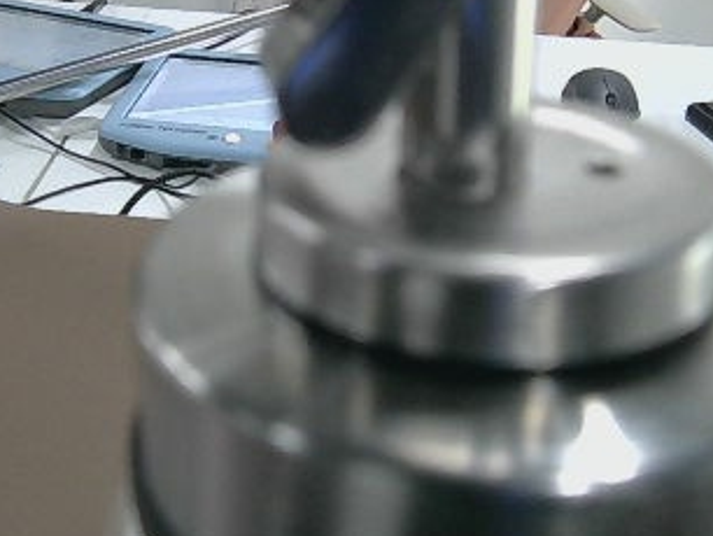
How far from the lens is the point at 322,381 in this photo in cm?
17.2

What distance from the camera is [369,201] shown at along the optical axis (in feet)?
0.58

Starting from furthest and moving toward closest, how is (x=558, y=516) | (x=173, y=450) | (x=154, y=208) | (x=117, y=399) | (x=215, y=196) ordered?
(x=154, y=208)
(x=117, y=399)
(x=215, y=196)
(x=173, y=450)
(x=558, y=516)

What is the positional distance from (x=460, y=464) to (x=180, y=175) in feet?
2.55

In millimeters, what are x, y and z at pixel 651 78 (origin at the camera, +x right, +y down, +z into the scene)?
(328, -211, 1195)

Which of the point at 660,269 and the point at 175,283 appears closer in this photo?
the point at 660,269

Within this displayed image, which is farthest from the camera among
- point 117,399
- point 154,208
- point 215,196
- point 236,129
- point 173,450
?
point 236,129

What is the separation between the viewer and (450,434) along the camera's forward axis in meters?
0.16

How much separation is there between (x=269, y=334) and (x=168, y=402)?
2.0 centimetres

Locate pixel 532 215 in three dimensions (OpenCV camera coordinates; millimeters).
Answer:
(29, -9, 176)

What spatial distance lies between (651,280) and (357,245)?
46 mm

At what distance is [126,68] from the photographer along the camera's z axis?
3.436 feet

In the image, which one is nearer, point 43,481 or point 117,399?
point 43,481

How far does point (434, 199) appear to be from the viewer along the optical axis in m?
0.18

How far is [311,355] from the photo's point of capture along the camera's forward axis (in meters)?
0.18

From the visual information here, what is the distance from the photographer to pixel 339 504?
0.541 ft

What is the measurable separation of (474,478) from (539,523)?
0.45 inches

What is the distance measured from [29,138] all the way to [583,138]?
2.735 feet

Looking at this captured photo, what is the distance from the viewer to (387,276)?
166 mm

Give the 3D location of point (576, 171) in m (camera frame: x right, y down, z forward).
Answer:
(0.039, -0.017, 0.191)

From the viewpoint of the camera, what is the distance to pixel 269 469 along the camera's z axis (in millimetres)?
169

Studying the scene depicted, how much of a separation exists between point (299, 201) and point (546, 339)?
4.6 centimetres
